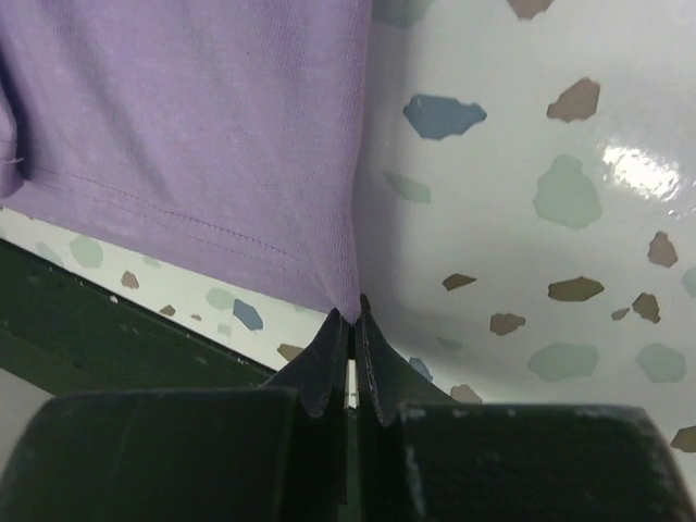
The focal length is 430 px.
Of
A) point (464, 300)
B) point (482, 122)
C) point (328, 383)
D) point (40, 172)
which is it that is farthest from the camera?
point (40, 172)

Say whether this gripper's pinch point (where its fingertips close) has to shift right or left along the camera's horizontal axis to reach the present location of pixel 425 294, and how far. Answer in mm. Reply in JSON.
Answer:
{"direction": "right", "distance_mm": 23}

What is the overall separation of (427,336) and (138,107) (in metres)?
0.118

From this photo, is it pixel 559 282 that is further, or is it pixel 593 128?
pixel 559 282

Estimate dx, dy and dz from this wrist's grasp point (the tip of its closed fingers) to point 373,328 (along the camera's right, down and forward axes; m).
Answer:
(0.006, -0.001, -0.029)

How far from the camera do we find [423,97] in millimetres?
105

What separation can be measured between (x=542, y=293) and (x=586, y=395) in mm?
42

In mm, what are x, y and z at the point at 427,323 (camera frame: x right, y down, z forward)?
(24, 19, 143)

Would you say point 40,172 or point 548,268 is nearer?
point 548,268

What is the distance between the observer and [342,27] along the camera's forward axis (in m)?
0.098

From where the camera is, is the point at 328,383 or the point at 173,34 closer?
the point at 328,383

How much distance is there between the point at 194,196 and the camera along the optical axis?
0.471ft

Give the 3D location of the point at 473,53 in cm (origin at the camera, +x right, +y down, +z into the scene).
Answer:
(2.7, -4.9, 9.6)

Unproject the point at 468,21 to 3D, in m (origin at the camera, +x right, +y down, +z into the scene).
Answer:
(0.025, -0.054, 0.093)

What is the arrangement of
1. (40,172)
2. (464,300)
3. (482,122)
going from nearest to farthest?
1. (482,122)
2. (464,300)
3. (40,172)

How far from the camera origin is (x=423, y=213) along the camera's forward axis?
12.2cm

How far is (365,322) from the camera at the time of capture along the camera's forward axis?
126 millimetres

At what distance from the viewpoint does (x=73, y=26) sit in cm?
12.2

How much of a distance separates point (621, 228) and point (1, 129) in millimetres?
198

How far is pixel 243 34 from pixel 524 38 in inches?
2.68

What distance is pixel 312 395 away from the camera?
0.076 m

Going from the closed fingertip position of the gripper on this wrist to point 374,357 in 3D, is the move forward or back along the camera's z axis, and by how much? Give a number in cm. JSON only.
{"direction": "back", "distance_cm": 5.2}

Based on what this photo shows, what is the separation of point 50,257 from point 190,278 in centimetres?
7.8

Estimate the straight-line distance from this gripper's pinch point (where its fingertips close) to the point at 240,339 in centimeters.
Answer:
5.7

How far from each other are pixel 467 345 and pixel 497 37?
9.1 cm

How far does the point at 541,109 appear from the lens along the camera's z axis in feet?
0.322

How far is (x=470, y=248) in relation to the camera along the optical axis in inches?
4.84
